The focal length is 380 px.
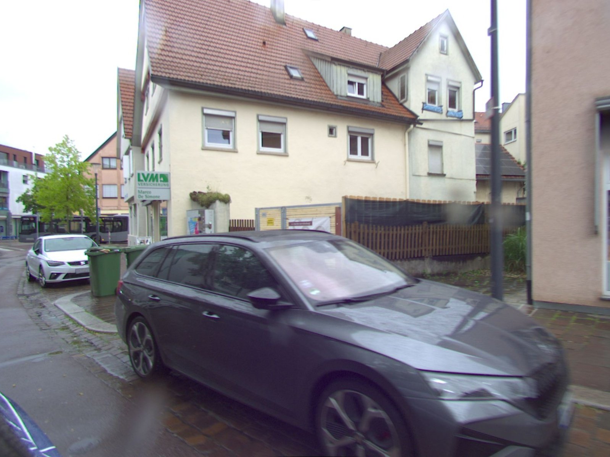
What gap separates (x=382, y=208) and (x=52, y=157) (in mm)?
19666

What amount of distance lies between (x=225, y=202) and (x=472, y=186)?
480 inches

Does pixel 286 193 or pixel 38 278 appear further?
pixel 286 193

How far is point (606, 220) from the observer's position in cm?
518

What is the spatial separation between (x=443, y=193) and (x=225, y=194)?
989 cm

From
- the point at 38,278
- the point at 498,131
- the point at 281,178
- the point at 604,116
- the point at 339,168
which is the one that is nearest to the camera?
the point at 498,131

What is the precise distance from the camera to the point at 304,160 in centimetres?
1390

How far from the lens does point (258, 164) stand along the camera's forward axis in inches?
518

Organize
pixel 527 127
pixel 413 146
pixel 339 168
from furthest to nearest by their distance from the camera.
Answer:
pixel 413 146 → pixel 339 168 → pixel 527 127

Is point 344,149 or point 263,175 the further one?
point 344,149

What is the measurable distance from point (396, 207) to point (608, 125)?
4727 mm

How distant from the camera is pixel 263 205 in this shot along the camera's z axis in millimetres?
13232

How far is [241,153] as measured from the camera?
1290cm

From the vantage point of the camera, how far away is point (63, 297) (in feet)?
29.0

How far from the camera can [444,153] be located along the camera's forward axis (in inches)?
671

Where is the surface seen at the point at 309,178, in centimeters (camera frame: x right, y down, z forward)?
(18, -178, 1398)

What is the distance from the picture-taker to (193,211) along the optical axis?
11669 mm

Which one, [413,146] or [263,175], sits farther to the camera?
[413,146]

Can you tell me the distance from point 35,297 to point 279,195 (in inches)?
293

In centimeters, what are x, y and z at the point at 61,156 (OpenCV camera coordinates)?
(-1337, -384, 2139)

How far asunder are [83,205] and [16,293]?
12960 mm

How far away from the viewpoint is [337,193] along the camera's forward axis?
14528mm

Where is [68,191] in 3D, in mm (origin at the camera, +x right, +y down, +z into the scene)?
(-13162, -2010, 21651)
